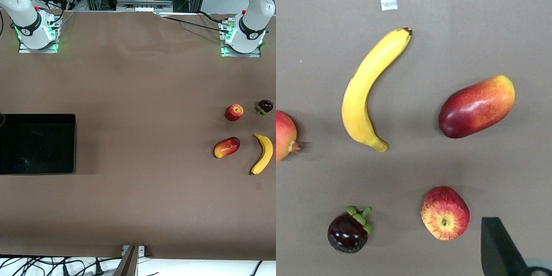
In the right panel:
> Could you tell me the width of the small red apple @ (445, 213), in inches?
2.6 in.
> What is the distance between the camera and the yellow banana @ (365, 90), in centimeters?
52.3 cm.
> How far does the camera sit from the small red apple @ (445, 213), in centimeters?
51.1 cm.
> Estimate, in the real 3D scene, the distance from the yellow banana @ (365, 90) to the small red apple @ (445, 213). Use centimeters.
20.9 cm.
